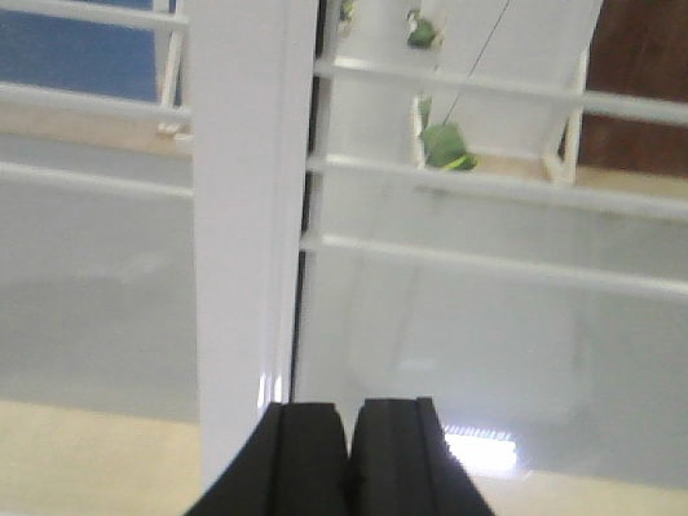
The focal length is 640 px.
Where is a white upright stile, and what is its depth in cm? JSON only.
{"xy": [247, 232], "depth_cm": 47.3}
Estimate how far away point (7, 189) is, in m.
0.504
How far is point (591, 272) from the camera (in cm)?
48.7
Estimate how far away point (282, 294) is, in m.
0.501
